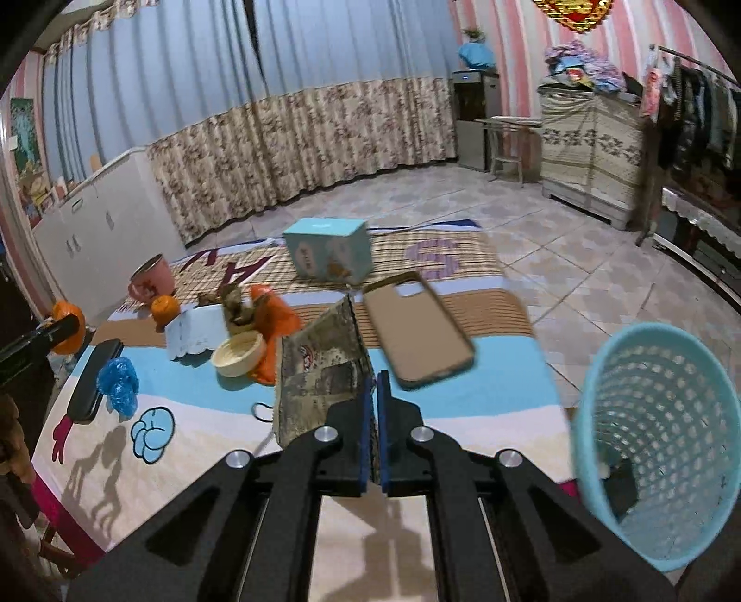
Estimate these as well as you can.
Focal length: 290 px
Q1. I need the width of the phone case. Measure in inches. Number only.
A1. 3.1

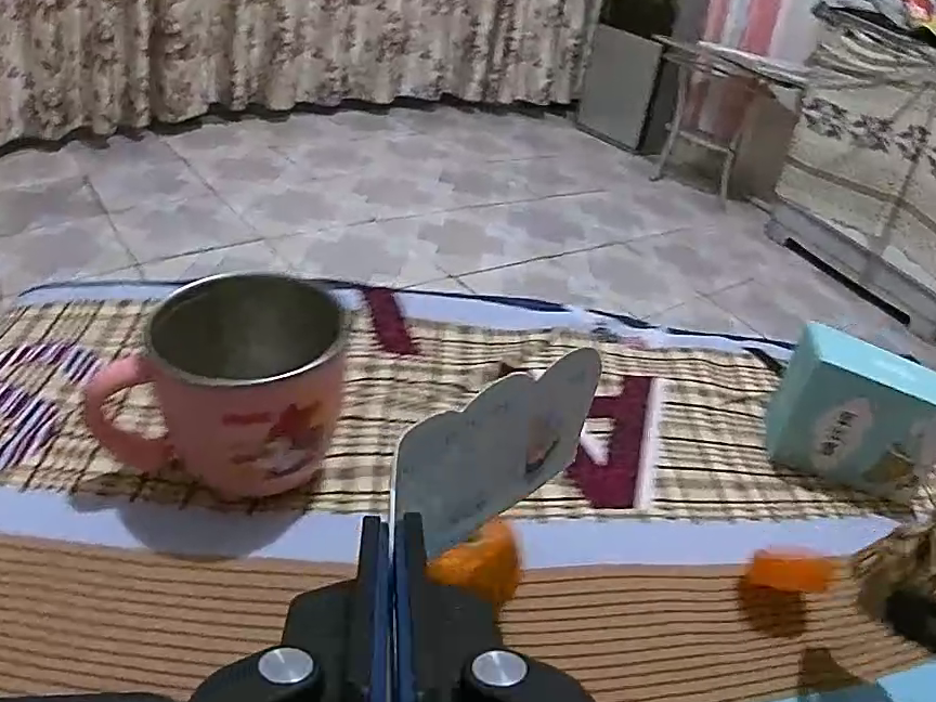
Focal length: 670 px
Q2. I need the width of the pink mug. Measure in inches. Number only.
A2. 3.0

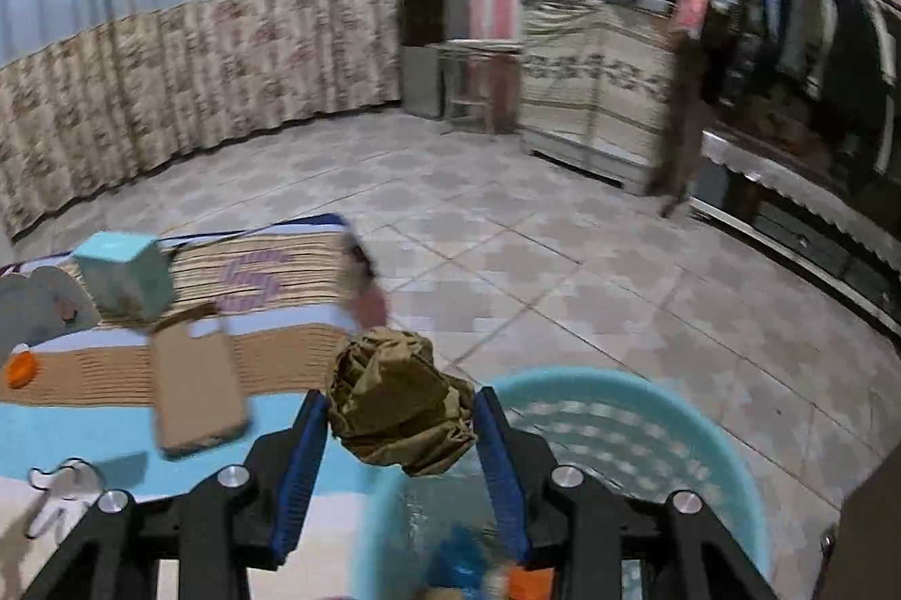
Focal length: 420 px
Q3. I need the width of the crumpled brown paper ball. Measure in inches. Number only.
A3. 1.8

